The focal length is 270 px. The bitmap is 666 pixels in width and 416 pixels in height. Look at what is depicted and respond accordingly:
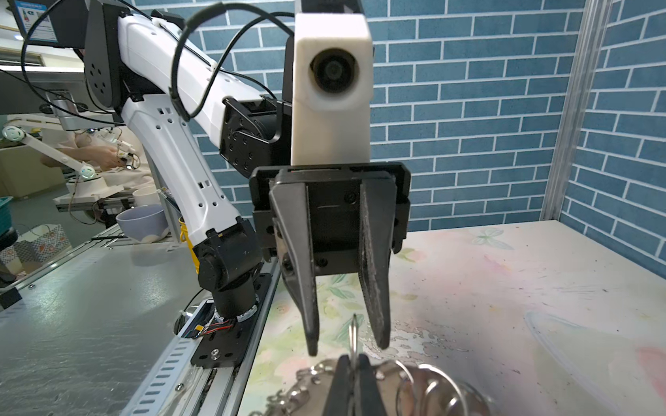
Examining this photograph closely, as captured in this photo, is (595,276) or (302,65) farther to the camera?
(595,276)

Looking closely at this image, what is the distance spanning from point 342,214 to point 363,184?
0.097ft

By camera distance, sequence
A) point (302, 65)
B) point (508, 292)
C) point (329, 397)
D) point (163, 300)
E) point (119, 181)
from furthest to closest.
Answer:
1. point (119, 181)
2. point (163, 300)
3. point (508, 292)
4. point (302, 65)
5. point (329, 397)

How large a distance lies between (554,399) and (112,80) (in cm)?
62.4

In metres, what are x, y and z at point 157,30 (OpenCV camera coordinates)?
(-0.196, -0.187, 0.321)

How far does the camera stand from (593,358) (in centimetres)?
32.1

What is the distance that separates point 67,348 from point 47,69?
0.56 metres

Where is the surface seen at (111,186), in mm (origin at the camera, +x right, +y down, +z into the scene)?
(-908, -81, 1169)

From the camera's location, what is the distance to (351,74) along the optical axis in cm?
12.9

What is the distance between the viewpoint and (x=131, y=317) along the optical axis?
48.8 cm

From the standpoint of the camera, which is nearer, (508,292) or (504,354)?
(504,354)

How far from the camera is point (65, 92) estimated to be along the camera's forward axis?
27.03 inches

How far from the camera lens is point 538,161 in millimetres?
683

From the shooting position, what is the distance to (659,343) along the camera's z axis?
1.074ft

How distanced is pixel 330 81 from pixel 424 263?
1.614 feet

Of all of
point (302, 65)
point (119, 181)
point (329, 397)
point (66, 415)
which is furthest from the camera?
point (119, 181)

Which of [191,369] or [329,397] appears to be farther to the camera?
[191,369]

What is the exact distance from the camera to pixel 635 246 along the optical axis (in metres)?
0.51

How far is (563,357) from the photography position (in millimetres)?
328

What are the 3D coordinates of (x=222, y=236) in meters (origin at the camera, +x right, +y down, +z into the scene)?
(-0.157, 0.039, 0.394)

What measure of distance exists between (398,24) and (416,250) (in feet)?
1.54

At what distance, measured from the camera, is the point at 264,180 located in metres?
0.17

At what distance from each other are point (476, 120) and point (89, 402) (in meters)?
0.85
